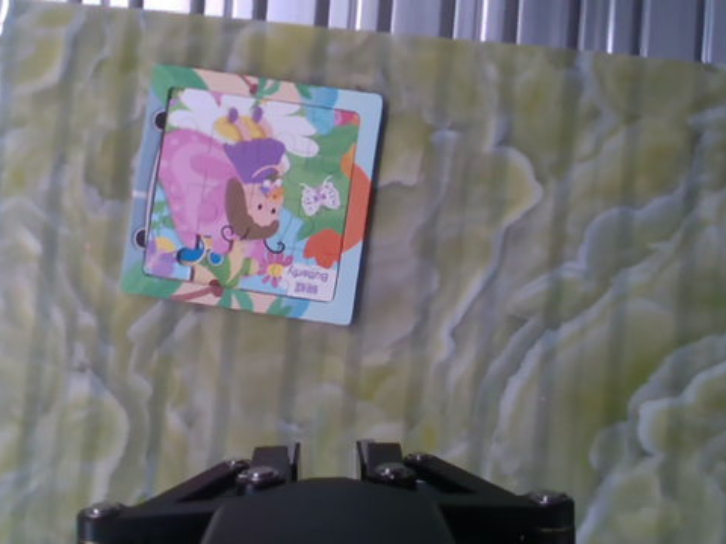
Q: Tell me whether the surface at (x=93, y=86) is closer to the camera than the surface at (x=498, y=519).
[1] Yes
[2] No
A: 2
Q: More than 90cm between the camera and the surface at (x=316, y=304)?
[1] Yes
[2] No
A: 2
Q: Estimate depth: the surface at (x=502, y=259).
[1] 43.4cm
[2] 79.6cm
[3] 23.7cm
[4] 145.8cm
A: 1
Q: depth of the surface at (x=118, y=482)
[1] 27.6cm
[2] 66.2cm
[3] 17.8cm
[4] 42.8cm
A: 4
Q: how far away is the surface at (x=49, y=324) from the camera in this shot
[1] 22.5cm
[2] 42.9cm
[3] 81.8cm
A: 2
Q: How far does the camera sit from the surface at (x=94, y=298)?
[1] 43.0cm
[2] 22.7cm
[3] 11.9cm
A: 1
